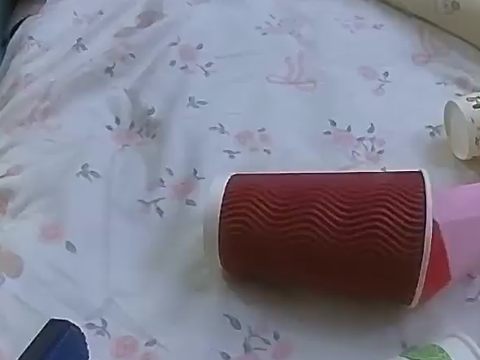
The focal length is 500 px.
The true width of the red ribbed cup is 3 in.
The true length of the red ribbed cup, not its pixel size, is 5 in.
The depth at the red ribbed cup is 11 in.
